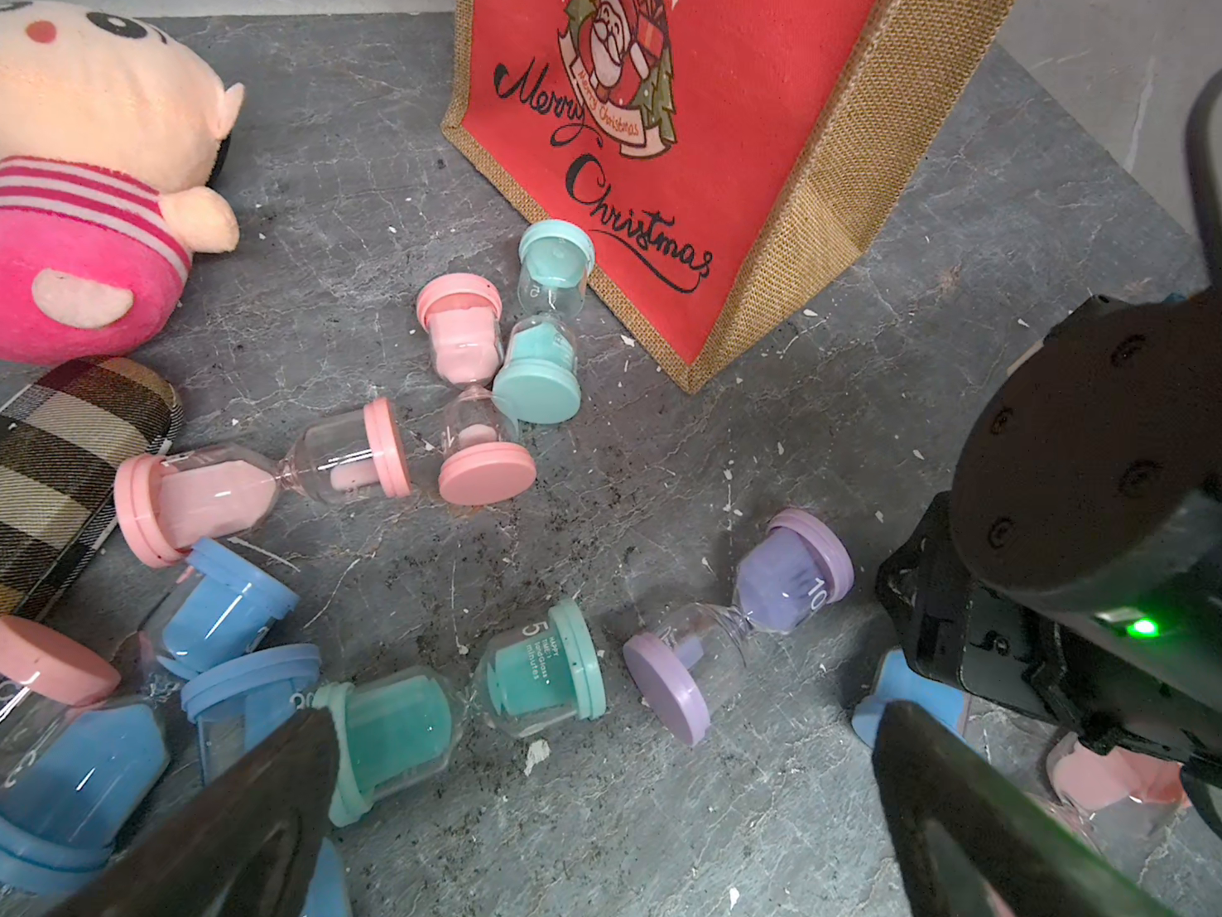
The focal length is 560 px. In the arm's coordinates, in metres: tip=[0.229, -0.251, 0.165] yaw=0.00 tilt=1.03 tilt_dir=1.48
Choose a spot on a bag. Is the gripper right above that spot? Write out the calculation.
Bag: pixel (709, 106)
Where the gripper would land: (547, 778)
Offset right in the image ≈ 0.051 m
Offset up in the image ≈ 0.238 m
Image right, in the arm's axes = (cos(yaw), sin(yaw)) = (cos(0.00), sin(0.00)) = (1.000, 0.000)
Image up, in the arm's axes = (-sin(yaw), cos(yaw)) = (0.000, 1.000)
Move = offset right × image right + offset up × image up = 0.051 × (1.000, 0.000) + 0.238 × (0.000, 1.000) = (0.051, 0.238) m
Goal = tip + move = (0.229, -0.251) + (0.051, 0.238) = (0.280, -0.013) m
Distance to move = √(0.051² + 0.238²) = 0.243 m
Lined up (within 0.02 m)? 0.243 ≥ 0.02, so no
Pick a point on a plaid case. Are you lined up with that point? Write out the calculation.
Plaid case: pixel (3, 523)
Where the gripper would land: (547, 778)
Offset right in the image ≈ -0.209 m
Offset up in the image ≈ 0.075 m
Image right, in the arm's axes = (cos(yaw), sin(yaw)) = (cos(0.00), sin(0.00)) = (1.000, 0.000)
Image up, in the arm's axes = (-sin(yaw), cos(yaw)) = (0.000, 1.000)
Move = offset right × image right + offset up × image up = -0.209 × (1.000, 0.000) + 0.075 × (0.000, 1.000) = (-0.209, 0.075) m
Goal = tip + move = (0.229, -0.251) + (-0.209, 0.075) = (0.020, -0.176) m
Distance to move = √((-0.209)² + 0.075²) = 0.222 m
Lined up (within 0.02 m)? 0.222 ≥ 0.02, so no
